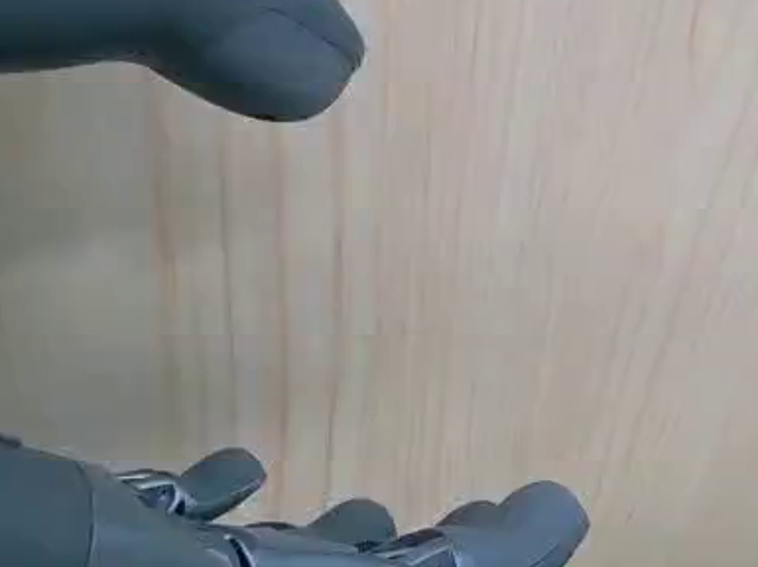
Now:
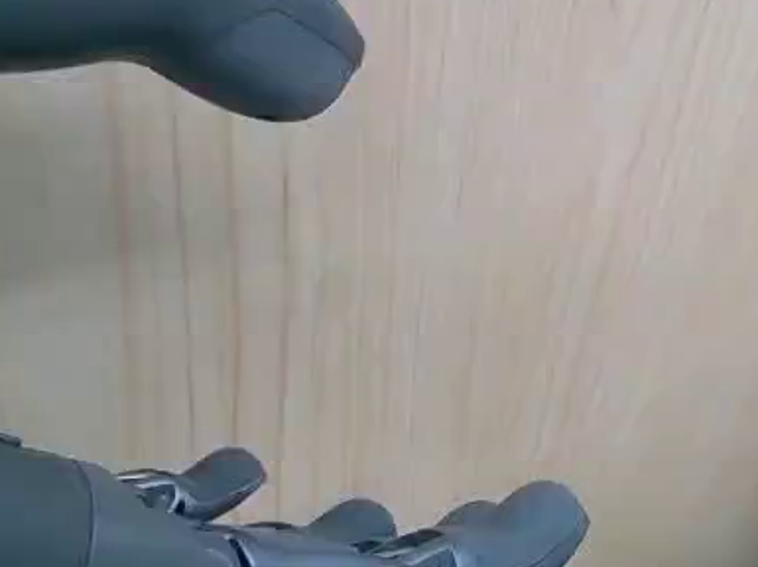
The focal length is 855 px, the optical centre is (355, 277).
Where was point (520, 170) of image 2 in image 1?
[596, 167]
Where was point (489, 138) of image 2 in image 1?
[564, 131]
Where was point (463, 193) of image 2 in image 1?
[534, 189]
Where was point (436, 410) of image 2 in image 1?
[494, 418]
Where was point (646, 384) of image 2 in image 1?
[719, 405]
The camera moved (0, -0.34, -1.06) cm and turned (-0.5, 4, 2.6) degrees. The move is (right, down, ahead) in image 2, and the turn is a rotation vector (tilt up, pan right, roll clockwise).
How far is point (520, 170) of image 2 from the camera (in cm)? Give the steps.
Same point in image 1: (596, 167)
Lens distortion: small
Corrected for the turn = (596, 167) rotated by (0.5, -4, -2.6) degrees = (528, 152)
Disparity in y = 152 - 170 = -18 px
Pixels from centre = 152 - 277 = -125 px
Depth = (focal length * move down - pixels from centre * move ahead) / disparity = (855 * (-0.34) - (-125) * (-1.06)) / (-18) = (-290.7 - 132.5) / (-18) = -423.2 / (-18) = 23.5 cm
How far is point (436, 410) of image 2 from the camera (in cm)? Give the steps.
Same point in image 1: (494, 418)
Lens distortion: small
Corrected for the turn = (494, 418) rotated by (0.5, -4, -2.6) degrees = (439, 404)
Disparity in y = 404 - 410 = -6 px, too small to triangulate
Depth by eye ~ 27.3 cm
